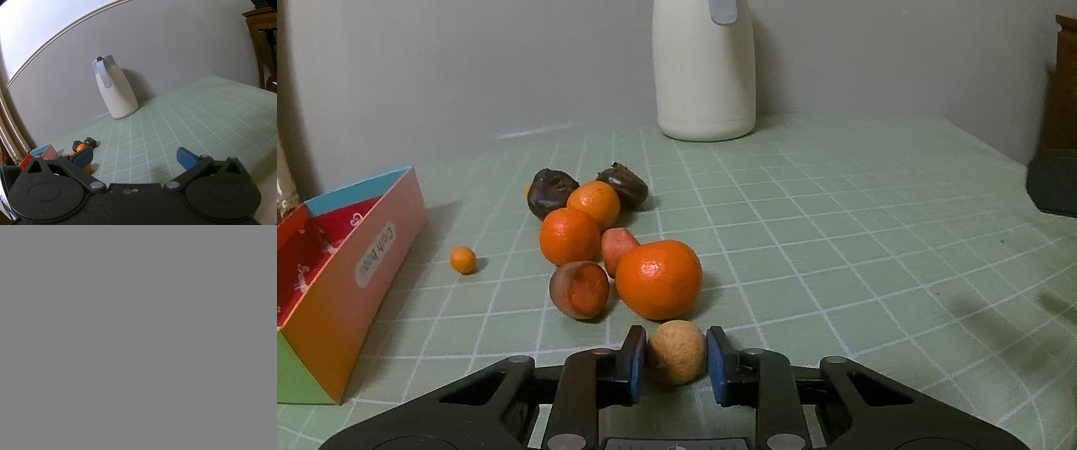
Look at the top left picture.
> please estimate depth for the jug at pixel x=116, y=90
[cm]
48.2 cm
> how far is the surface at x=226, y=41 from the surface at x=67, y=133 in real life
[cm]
106.5 cm
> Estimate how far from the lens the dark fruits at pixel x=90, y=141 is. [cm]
38.3 cm
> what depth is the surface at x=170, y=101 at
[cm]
48.1 cm
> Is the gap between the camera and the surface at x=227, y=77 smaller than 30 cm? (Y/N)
N
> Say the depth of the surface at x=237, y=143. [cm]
16.7 cm
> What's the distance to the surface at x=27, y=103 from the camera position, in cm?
64.5 cm
